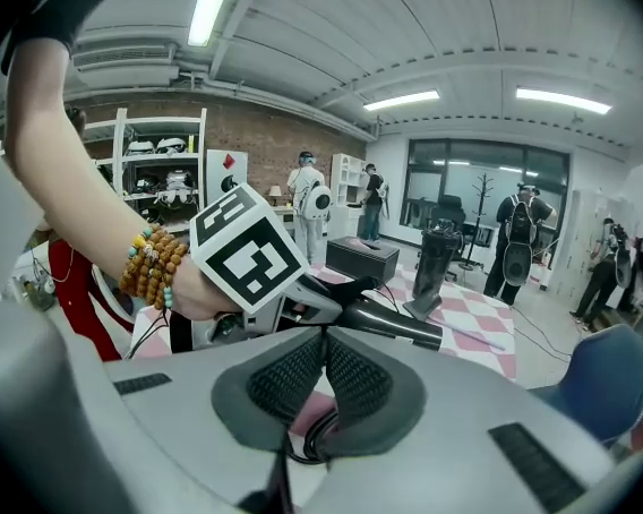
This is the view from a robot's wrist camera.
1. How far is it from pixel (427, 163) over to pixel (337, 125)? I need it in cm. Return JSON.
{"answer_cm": 222}
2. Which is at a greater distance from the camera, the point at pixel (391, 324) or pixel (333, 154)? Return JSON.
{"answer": "pixel (333, 154)"}
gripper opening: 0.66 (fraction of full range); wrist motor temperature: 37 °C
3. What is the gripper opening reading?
The gripper opening reads 0.66 of its full range.
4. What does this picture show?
It shows a busy indoor workspace seen past gray gripper jaws, with an arm wearing beaded bracelets by a black-and-white marker cube, a checkered table, and several people standing in the background.
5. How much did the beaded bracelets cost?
I can't tell their price from the photo.
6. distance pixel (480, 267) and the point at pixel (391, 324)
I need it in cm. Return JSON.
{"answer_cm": 377}
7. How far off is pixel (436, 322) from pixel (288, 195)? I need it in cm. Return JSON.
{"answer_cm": 336}
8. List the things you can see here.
An arm with beaded bracelets, a marker cube, gripper jaws, a checkered table, a dark box, cables, a blue chair, white shelves, a coat rack, ceiling lights and several people.
